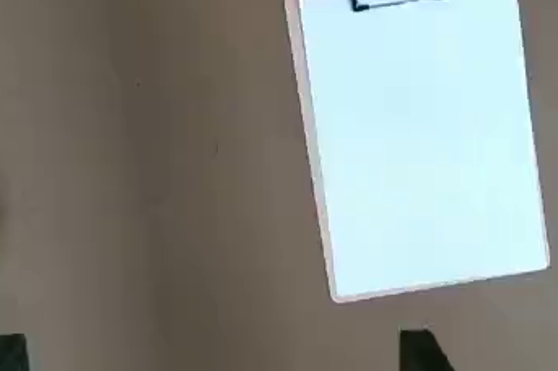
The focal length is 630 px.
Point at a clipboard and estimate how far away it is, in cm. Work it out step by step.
Pixel: (409, 64)
Endpoints: (306, 145), (530, 110)
Size in pixels = sqrt((530 - 306)^2 + (145 - 110)^2) = 227 px
Real size ≈ 22.4 cm
Distance from the camera = focal length * real size / size in pixels = 630 * 22.4 / 227 = 62.2 cm
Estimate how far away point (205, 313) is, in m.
0.629
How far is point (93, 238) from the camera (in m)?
0.625
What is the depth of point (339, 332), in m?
0.630
